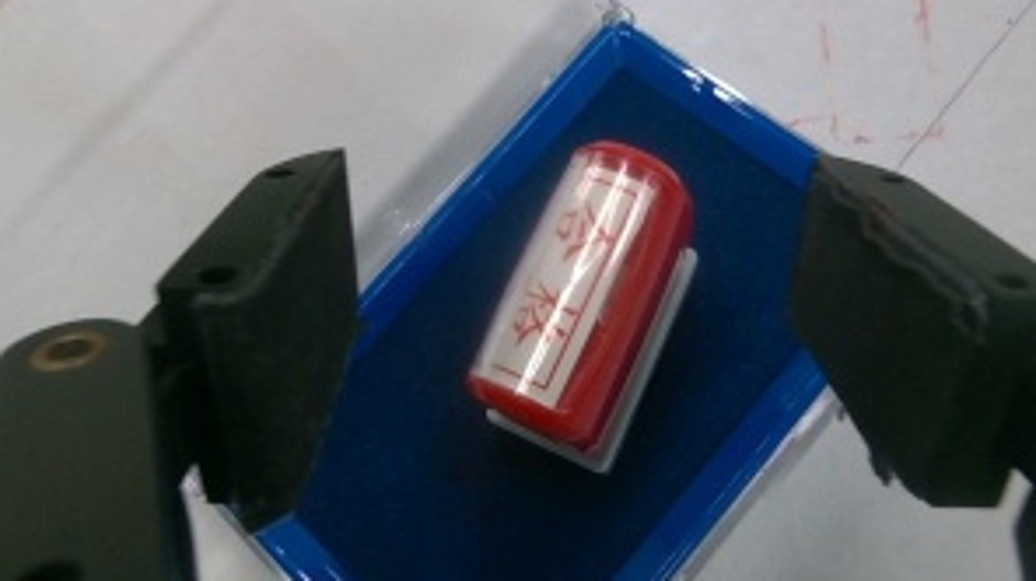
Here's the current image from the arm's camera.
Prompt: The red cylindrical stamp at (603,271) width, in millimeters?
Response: 28 mm

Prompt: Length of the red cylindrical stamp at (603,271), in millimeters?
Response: 51 mm

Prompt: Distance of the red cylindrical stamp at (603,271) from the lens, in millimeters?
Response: 125 mm

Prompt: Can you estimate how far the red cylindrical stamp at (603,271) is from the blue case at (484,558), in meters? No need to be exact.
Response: 0.06 m

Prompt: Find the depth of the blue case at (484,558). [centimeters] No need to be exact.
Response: 14 cm

